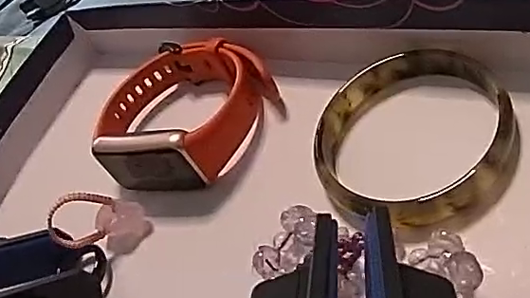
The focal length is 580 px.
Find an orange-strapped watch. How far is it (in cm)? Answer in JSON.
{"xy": [157, 157], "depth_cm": 18.8}
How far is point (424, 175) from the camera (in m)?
0.17
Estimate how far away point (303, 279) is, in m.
0.10
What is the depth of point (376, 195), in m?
0.17
